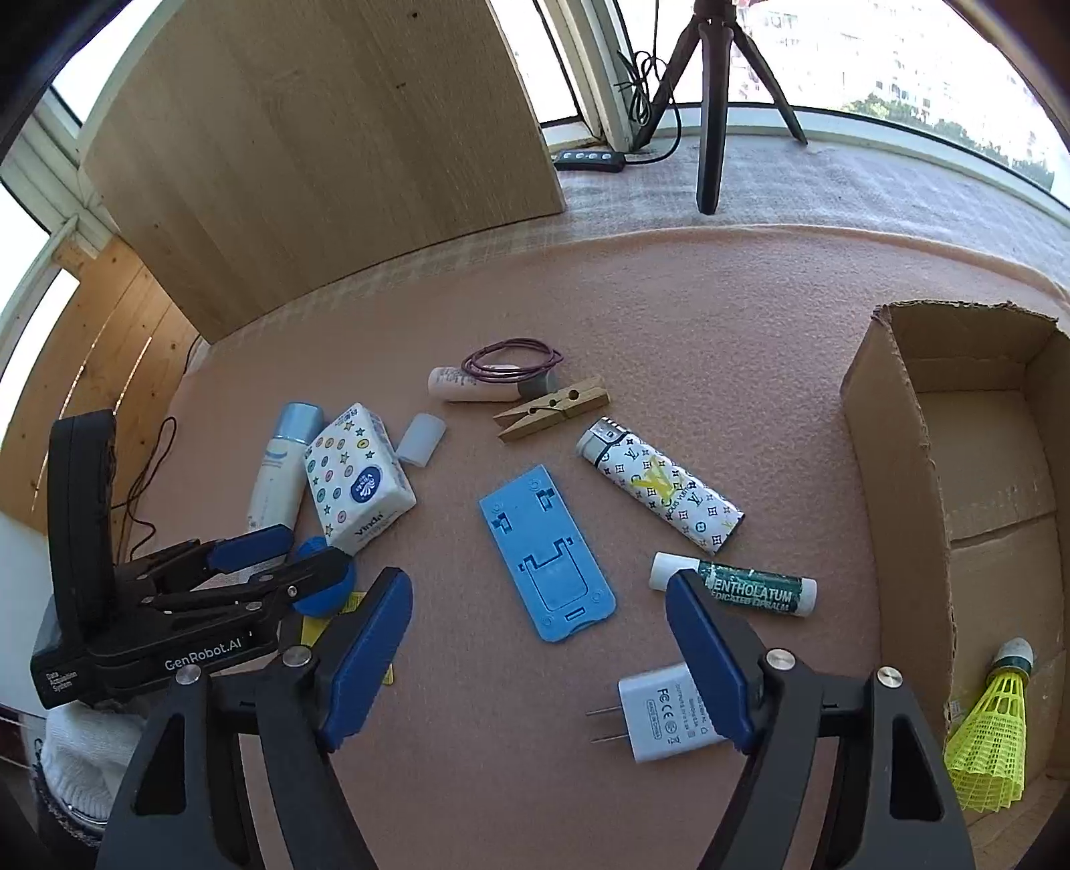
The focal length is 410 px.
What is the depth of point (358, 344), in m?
0.301
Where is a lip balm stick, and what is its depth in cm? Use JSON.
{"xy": [735, 582], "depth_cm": 14.2}
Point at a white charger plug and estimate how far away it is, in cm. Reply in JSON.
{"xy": [659, 716], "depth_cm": 12.5}
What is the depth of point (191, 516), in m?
0.313
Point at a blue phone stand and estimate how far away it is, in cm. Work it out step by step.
Position in the image: (545, 552)
Edge pixels: (509, 482), (583, 630)
Apparent span = sqrt((583 - 509)**2 + (630 - 482)**2) = 165 px
Real span ~ 7.7 cm
Distance = focal length * real span / apparent span = 410 * 7.7 / 165 = 19.1 cm
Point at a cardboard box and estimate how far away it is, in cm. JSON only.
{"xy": [889, 468], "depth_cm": 11.6}
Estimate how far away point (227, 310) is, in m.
0.406
